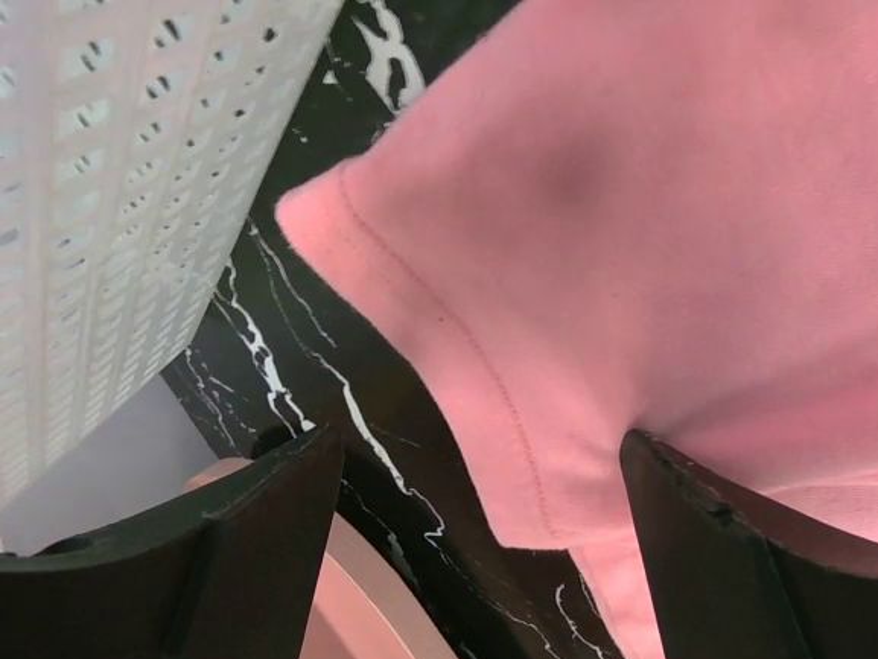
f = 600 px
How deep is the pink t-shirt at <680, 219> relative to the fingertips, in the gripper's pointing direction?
1.2 centimetres
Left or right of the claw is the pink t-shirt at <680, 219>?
right
